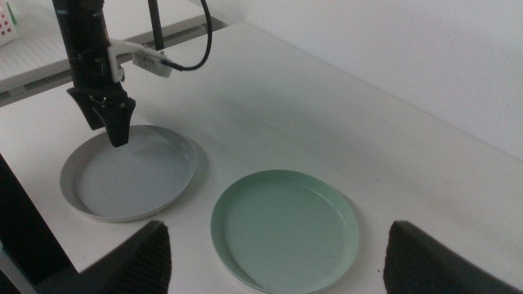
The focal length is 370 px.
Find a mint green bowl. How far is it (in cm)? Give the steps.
Pixel: (286, 233)
Opposite edges: (211, 229), (358, 233)
Size in pixels = √((358 - 211)² + (233 - 229)²) = 147 px
Actual size ≈ 18.0 cm
Distance = focal length × actual size / size in pixels = 370 × 18.0 / 147 = 45.3 cm
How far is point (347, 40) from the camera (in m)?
0.73
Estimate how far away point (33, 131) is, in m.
0.60
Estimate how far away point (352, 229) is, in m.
0.46
